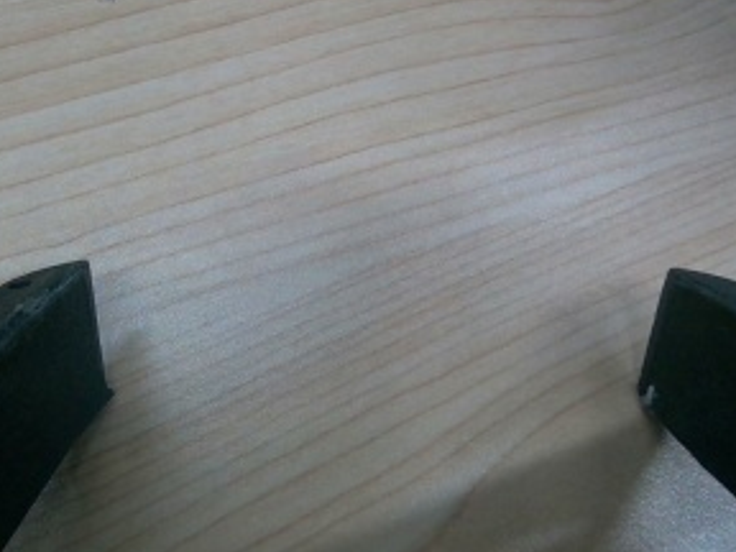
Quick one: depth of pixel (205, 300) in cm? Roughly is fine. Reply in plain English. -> 10 cm or so.
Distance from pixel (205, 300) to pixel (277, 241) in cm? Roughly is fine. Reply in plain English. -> Looks like 2 cm.
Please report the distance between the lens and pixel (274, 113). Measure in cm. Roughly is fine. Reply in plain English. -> The depth is 12 cm.
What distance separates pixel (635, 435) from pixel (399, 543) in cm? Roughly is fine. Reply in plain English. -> Straight line: 5 cm.
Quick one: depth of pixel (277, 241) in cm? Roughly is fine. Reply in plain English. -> 11 cm, roughly.
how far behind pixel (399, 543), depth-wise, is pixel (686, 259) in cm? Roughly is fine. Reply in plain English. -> By about 3 cm.
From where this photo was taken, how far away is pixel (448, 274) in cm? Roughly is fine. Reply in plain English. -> About 11 cm.
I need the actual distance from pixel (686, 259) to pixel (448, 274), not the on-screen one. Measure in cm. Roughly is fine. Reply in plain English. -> Around 5 cm, point to point.
